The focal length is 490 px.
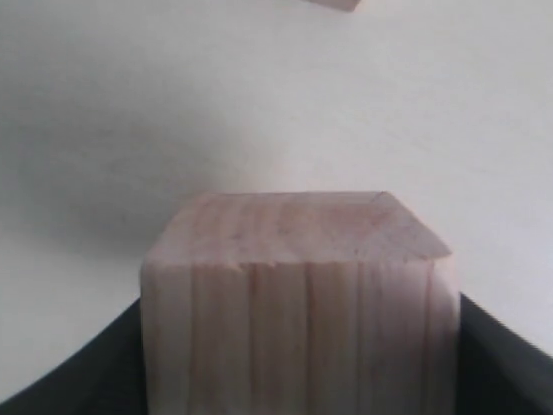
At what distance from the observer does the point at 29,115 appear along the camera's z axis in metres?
0.18

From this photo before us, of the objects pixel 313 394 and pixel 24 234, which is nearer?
pixel 313 394

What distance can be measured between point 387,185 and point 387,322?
0.11 meters

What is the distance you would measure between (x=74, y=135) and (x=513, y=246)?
6.83 inches

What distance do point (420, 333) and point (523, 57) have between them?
0.13 m

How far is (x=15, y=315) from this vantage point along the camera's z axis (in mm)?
201

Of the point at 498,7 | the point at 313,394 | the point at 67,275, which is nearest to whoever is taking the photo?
the point at 313,394

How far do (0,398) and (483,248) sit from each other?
0.20m

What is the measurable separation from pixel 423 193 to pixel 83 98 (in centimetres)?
13.2

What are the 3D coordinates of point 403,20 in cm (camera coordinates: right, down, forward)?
(4.6, -6.8, 17.6)

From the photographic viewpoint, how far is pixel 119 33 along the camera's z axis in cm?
17.7

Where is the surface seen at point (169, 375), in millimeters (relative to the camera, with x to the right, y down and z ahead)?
(-19, 31, 92)

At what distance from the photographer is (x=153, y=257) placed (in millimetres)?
91

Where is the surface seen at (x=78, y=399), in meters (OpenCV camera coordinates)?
(-0.029, 0.028, 0.075)

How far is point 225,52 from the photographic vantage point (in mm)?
178

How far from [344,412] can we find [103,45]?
15.7 cm

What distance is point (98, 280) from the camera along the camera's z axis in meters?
0.20

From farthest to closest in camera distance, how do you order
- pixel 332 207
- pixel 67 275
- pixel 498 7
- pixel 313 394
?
pixel 67 275, pixel 498 7, pixel 332 207, pixel 313 394

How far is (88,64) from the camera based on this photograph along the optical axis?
7.08 inches

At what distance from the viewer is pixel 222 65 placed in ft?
0.59

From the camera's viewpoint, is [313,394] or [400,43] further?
[400,43]

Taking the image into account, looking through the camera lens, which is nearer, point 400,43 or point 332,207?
point 332,207

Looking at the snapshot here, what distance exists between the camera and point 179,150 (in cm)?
18.6
